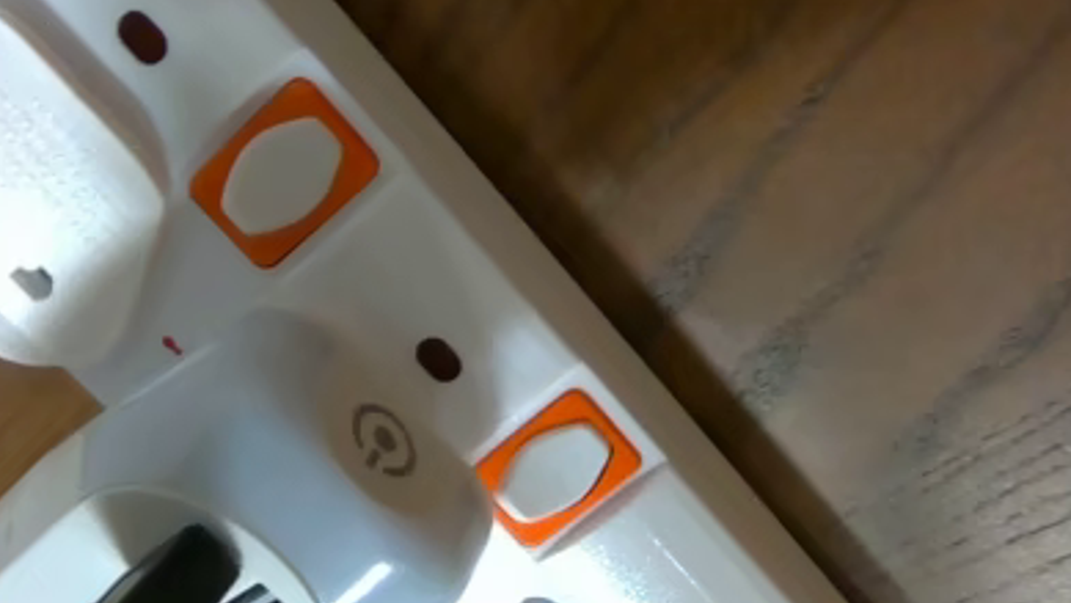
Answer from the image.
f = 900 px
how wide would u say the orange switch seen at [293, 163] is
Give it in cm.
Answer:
1.6 cm.
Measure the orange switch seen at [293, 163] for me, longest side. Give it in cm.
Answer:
2.2 cm.
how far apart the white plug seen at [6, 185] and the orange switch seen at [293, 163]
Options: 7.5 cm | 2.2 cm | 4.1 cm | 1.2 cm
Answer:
4.1 cm
